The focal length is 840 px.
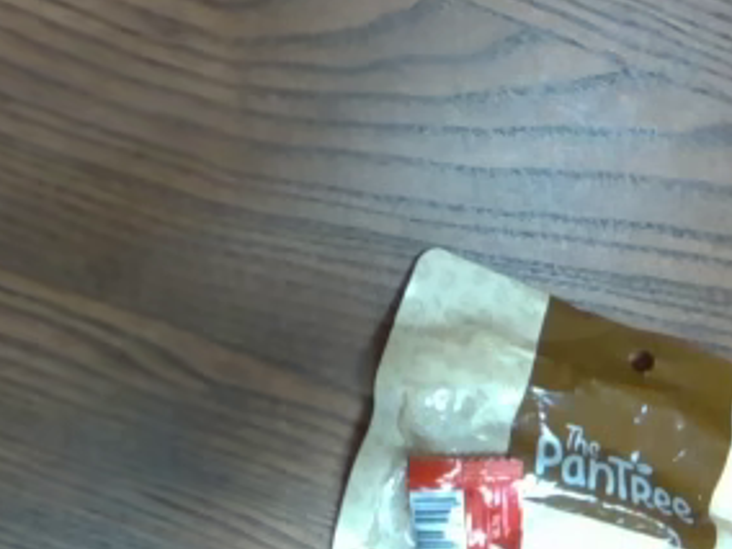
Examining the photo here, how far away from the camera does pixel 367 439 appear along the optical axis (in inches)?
10.21

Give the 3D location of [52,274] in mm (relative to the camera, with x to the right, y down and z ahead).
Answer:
(-96, 0, 259)

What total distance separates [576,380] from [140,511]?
145 millimetres

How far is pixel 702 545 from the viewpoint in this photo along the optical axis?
0.802 feet

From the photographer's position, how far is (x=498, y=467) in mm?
242

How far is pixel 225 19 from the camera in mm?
253

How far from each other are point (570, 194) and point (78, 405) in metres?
0.17

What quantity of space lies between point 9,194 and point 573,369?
7.09 inches

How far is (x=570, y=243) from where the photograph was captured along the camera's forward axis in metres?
0.27

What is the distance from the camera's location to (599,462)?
0.25 meters

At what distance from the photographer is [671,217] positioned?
26.6 centimetres

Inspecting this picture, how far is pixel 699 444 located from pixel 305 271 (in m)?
0.13

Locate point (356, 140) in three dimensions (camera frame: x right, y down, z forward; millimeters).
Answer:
(-3, -41, 259)

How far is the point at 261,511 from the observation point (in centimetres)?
27.0

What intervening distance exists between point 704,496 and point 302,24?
0.620ft

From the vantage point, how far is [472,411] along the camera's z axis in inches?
9.72

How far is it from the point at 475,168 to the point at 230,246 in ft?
0.26

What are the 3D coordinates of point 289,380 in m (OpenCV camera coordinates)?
(-0.024, 0.034, 0.266)
